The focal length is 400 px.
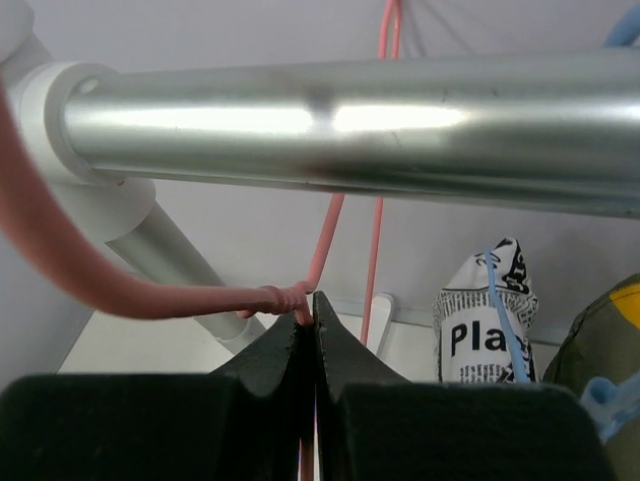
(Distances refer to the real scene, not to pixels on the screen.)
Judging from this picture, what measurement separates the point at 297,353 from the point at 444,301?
235 millimetres

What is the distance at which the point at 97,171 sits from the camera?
0.289ft

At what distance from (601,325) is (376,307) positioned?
1.056ft

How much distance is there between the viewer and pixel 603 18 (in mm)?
212

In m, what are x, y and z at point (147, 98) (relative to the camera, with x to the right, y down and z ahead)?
(-0.033, -0.027, 0.076)

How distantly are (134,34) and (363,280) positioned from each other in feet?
1.23

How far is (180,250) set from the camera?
142 millimetres

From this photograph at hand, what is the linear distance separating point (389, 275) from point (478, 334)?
9.91 inches

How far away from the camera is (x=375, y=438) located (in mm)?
31

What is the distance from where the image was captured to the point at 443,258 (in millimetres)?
439

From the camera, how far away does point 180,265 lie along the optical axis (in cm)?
14.3

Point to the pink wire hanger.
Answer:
(176, 301)

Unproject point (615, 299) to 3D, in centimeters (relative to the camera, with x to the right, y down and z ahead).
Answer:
(19.8, 4.0, 26.5)

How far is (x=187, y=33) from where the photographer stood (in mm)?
290

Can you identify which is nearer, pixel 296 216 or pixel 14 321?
pixel 296 216

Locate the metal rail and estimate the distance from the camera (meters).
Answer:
(348, 120), 0.065 meters

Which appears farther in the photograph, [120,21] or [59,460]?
[120,21]

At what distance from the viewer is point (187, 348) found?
640mm

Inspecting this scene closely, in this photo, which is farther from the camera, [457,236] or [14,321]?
[14,321]
